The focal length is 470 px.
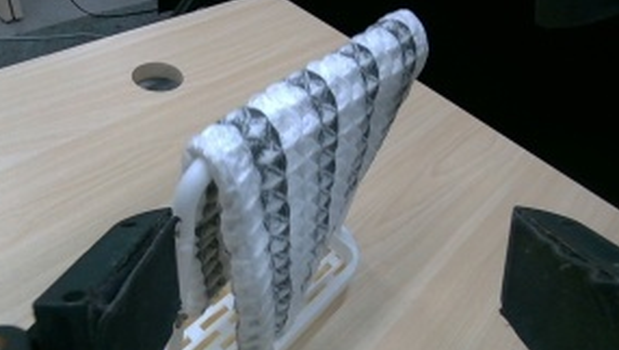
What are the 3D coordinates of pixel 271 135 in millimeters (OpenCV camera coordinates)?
(-12, -13, 150)

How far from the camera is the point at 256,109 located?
0.151m

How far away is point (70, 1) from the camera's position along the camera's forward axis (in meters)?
1.637

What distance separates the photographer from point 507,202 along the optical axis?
0.449 m

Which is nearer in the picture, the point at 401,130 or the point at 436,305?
the point at 436,305

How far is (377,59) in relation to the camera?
0.197 meters

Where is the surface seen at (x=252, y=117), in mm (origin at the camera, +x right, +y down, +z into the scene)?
(-18, -18, 148)

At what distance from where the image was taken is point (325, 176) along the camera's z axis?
18.9 cm

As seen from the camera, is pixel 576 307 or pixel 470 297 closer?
pixel 576 307

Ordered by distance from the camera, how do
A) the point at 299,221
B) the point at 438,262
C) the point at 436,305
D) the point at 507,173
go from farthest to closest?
the point at 507,173 > the point at 438,262 > the point at 436,305 > the point at 299,221

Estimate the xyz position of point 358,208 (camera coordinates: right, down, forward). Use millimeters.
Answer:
(42, 29, 401)

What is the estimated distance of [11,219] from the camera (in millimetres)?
323

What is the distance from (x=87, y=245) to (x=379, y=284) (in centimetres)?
21.2

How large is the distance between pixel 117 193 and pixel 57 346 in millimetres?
320

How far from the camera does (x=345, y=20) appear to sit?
124.9 centimetres

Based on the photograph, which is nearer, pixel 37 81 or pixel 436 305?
pixel 436 305

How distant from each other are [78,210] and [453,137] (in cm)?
36.7

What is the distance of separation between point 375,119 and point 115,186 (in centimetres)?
23.4

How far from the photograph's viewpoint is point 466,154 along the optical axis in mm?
487

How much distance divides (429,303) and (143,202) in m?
0.231

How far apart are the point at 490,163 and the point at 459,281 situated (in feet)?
0.544

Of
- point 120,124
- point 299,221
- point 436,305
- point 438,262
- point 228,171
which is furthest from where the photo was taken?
point 120,124

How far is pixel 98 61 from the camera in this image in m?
0.466
